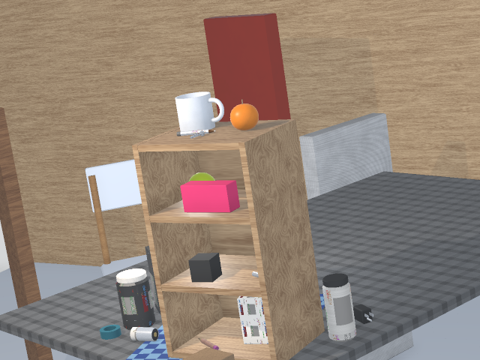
What's the length of the vector from the charger at (362,313) to the battery at (144,334)?
Answer:
0.52 metres
Distance from the mug at (197,111) to the block at (210,196)?
Answer:
0.20 metres
What distance is the mug at (197,111) from the camera at?
Answer:
2.48 metres
Find the distance between the surface at (185,345) and the surface at (182,316).
Answer:
0.07 metres
Nearer to camera: the surface at (56,4), or the battery at (144,334)?
Answer:
The battery at (144,334)
